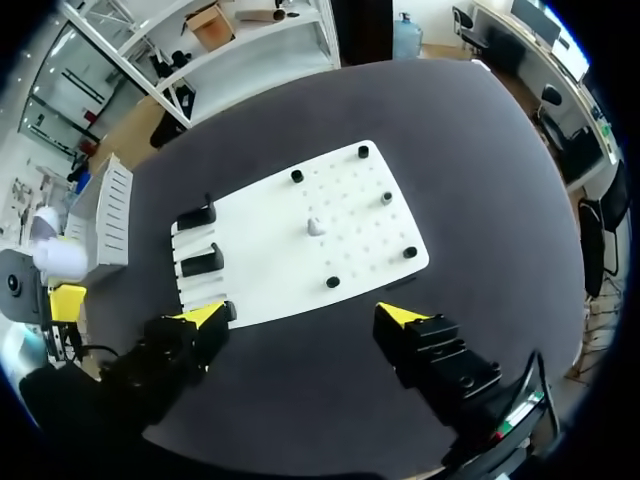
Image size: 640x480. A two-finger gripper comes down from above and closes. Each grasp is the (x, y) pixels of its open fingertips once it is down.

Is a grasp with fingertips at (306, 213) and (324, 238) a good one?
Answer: Yes

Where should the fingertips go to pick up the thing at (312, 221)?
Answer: [[305, 214], [325, 237]]

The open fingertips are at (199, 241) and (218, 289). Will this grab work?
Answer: Yes

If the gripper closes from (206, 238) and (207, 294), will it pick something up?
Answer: Yes

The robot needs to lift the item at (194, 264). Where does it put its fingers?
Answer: [[207, 247], [213, 281]]

